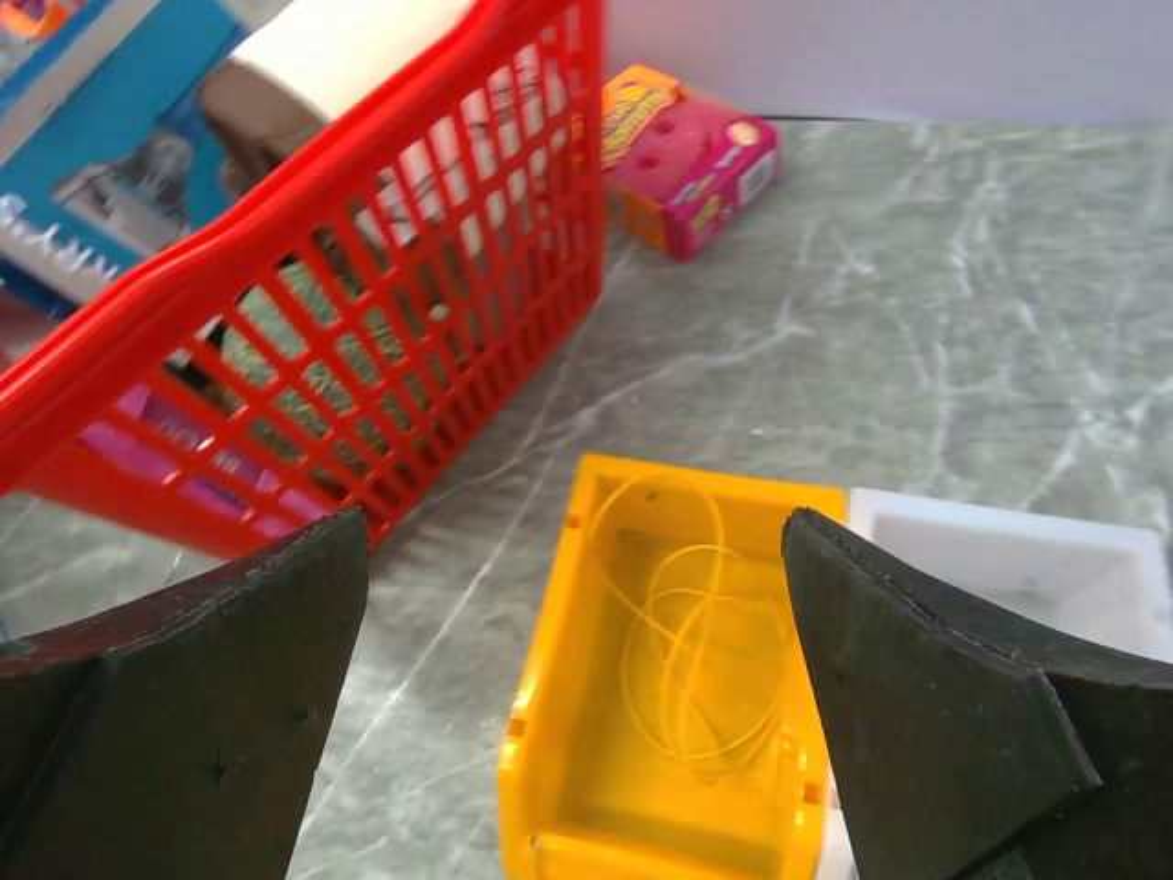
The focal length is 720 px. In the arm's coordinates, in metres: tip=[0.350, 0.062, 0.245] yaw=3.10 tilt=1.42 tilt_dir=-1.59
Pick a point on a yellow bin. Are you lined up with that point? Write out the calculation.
Yellow bin: at (666, 752)
Going straight down, the gripper lands at: (665, 719)
Error right in the picture ≈ 0.000 m
Error up in the picture ≈ -0.015 m
Picture right, in the arm's axes = (cos(yaw), sin(yaw)) = (cos(3.10), sin(3.10)) = (-0.999, 0.042)
Picture up, in the arm's axes = (-sin(yaw), cos(yaw)) = (-0.042, -0.999)
Move = error right * picture right + error up * picture up = 0.000 * (-0.999, 0.042) + (-0.015) * (-0.042, -0.999) = (0.001, 0.015) m
Goal = tip + move = (0.350, 0.062) + (0.001, 0.015) = (0.351, 0.077) m
Distance to move = sqrt(0.001^2 + 0.015^2) = 0.015 m
Lined up (within 0.02 m)? 0.015 < 0.02, so yes
